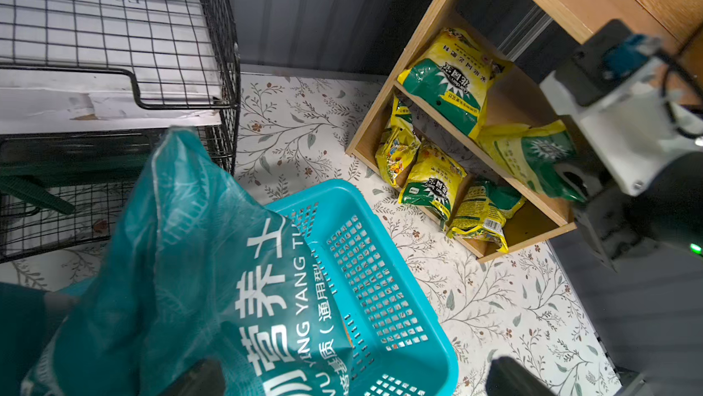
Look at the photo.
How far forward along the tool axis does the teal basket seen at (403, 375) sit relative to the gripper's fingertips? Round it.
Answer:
6 in
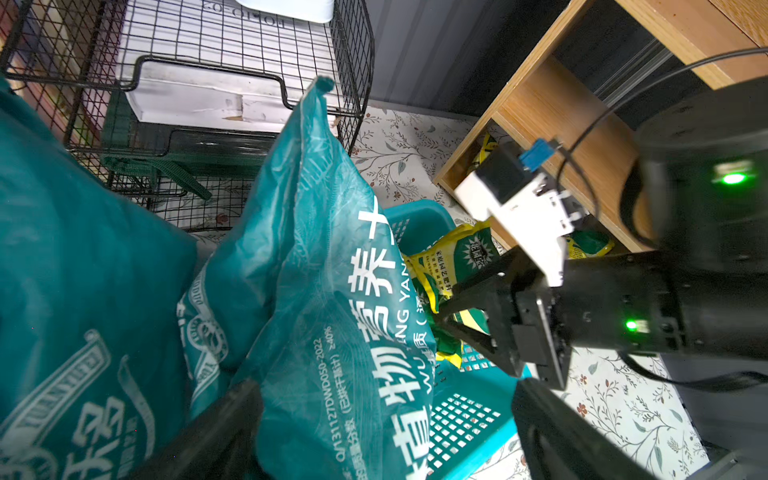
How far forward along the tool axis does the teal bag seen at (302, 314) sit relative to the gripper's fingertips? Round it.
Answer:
2 in
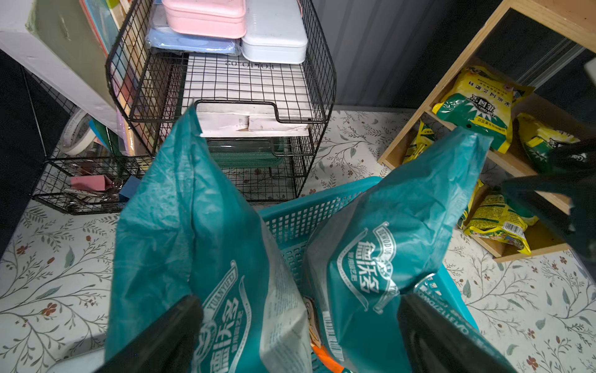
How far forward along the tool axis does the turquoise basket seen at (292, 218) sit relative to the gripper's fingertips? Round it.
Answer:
8 in
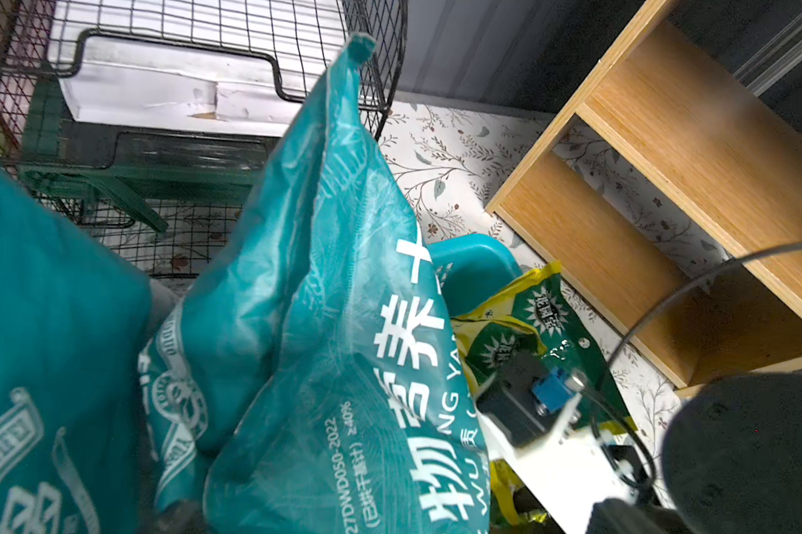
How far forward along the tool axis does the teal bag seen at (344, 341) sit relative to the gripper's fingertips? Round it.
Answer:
3 in
